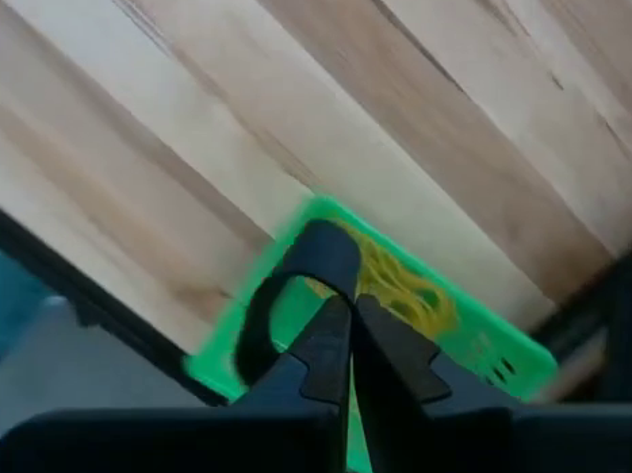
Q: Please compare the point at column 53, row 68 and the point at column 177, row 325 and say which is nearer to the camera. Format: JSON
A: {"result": "point at column 53, row 68"}
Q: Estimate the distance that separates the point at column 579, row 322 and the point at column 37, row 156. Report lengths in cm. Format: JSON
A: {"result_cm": 32.6}
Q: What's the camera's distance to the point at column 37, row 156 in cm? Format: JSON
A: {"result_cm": 24.3}
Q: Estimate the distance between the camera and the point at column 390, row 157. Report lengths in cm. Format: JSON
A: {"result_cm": 24.5}
